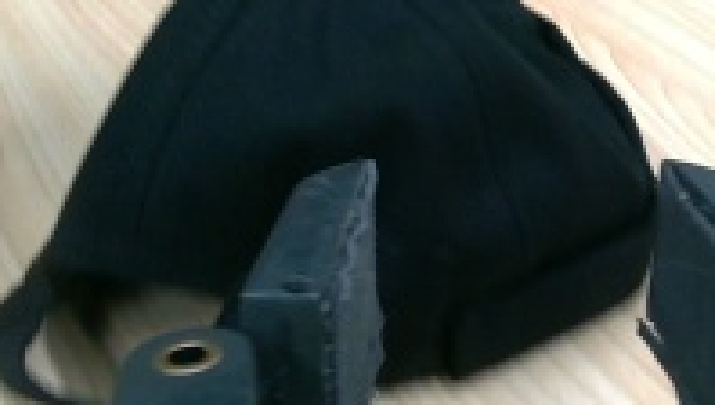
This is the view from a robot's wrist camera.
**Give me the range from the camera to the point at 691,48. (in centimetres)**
about 33.2 cm

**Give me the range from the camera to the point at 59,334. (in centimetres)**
about 25.1 cm

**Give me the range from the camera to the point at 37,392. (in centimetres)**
about 23.5 cm

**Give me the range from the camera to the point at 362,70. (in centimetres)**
about 19.1 cm

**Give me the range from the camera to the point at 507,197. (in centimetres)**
about 20.2 cm

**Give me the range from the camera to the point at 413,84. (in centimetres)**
about 19.0 cm

